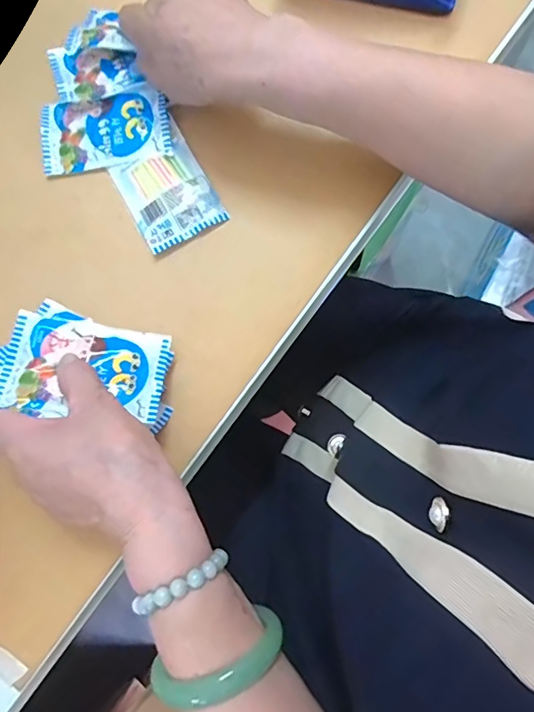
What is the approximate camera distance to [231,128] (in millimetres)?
401

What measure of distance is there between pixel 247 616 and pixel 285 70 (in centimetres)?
33.2

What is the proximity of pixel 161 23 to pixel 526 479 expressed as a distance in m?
0.347

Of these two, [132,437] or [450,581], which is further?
[132,437]

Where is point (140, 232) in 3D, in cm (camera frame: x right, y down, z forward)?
(-9.7, -9.5, 38.7)

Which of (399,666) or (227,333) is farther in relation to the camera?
(227,333)

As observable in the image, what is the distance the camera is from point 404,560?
0.840 feet

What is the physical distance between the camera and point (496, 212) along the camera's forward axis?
34.5cm

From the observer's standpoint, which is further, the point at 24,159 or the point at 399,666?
the point at 24,159

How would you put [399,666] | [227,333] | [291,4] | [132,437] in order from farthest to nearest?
[291,4], [227,333], [132,437], [399,666]

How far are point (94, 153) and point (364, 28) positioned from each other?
0.258m

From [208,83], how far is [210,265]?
0.401 feet

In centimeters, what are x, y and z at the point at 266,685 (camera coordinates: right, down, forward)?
(0.0, 18.4, 28.0)

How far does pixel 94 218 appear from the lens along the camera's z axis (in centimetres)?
39.4

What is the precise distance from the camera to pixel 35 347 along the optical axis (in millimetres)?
337

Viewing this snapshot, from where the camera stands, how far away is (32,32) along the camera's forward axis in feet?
1.456

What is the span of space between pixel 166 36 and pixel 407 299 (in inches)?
13.00

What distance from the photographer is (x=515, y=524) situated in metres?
0.210

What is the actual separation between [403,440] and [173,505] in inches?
5.91

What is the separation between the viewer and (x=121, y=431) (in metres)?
0.285

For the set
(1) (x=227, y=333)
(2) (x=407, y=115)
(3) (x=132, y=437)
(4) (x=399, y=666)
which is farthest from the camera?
(1) (x=227, y=333)

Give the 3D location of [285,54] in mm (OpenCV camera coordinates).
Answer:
(11, -188, 313)

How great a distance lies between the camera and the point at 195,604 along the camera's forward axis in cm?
26.3
